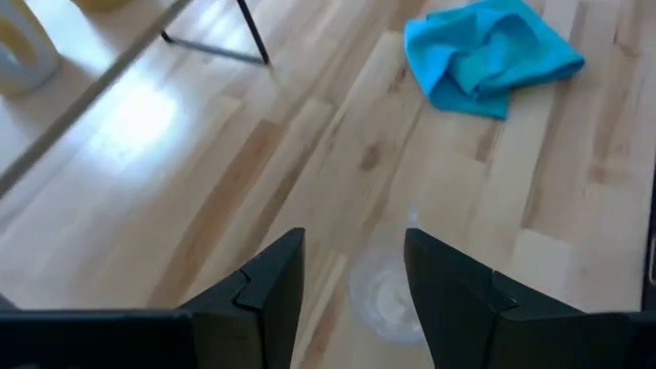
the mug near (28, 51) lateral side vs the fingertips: Left.
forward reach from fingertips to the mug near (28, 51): 0.194 m.
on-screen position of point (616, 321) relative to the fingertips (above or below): Below.
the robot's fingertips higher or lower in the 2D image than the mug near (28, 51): Lower.
